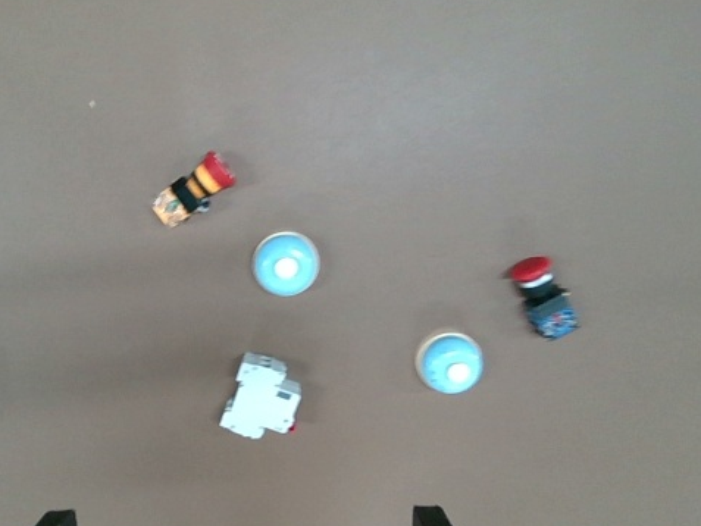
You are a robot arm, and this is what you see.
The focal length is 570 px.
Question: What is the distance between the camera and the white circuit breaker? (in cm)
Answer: 56.9

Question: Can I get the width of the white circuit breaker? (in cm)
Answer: 6.2

